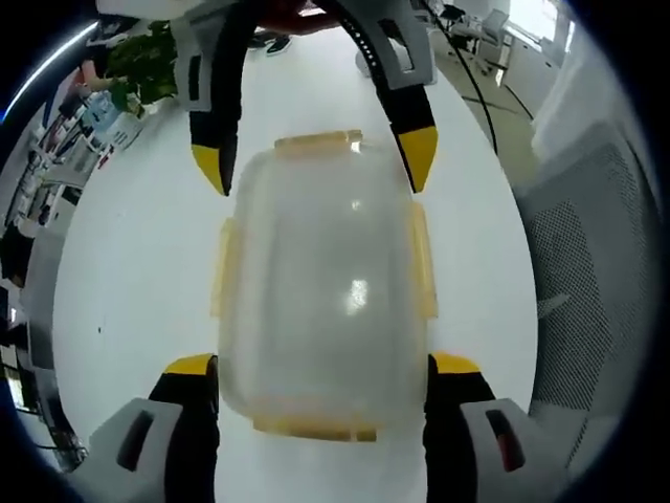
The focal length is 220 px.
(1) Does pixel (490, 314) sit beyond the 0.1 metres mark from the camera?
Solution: yes
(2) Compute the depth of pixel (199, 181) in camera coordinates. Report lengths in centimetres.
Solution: 24.5 centimetres
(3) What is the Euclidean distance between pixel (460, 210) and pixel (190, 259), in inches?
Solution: 11.1 inches
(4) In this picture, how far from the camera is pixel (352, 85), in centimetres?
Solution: 27.1 centimetres
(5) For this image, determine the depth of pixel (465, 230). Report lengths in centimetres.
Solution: 17.6 centimetres
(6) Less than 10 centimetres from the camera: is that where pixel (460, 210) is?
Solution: no
